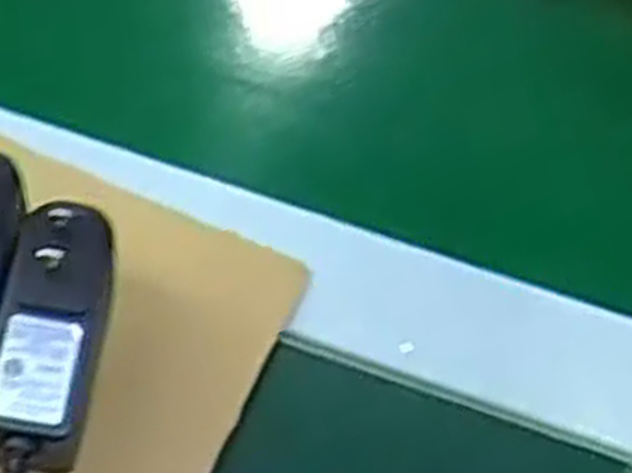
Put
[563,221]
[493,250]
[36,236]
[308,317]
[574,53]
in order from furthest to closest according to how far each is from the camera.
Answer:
[493,250] > [563,221] > [574,53] > [308,317] > [36,236]

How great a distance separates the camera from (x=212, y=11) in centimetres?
187.4

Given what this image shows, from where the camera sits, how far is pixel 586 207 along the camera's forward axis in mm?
1636

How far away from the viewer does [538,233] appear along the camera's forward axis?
1752 mm

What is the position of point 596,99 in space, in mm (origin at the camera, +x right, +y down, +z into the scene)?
(362, -178, 1539)

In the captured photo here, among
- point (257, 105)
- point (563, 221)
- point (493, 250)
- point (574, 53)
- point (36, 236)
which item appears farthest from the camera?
point (257, 105)

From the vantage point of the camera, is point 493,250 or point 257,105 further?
point 257,105

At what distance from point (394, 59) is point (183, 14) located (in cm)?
35.1

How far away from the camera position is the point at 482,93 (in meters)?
1.707

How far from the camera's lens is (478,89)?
1.716m

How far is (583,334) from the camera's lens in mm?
407

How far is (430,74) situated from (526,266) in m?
0.324

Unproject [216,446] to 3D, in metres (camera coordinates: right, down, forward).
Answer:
(-0.030, 0.063, 0.349)

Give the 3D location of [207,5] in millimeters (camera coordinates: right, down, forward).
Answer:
(-176, -378, 1866)

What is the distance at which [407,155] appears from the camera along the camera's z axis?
1.932 m

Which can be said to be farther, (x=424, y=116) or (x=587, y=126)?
(x=424, y=116)

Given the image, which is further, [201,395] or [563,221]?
[563,221]

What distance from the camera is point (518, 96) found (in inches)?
64.88

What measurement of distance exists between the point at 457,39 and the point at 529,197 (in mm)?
254

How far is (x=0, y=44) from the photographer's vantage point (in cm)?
200.6

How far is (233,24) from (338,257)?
1.585 m

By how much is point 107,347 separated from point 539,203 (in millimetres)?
1407

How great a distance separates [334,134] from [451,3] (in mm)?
433
